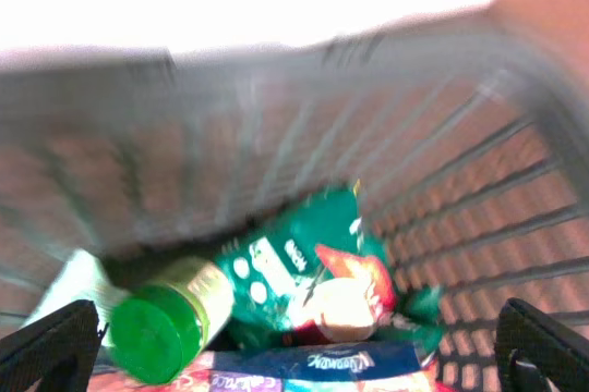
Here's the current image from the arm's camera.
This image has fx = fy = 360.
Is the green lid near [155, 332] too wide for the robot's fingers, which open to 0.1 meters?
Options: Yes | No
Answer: No
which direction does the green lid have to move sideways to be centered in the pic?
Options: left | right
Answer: right
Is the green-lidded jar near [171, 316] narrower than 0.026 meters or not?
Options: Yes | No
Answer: No
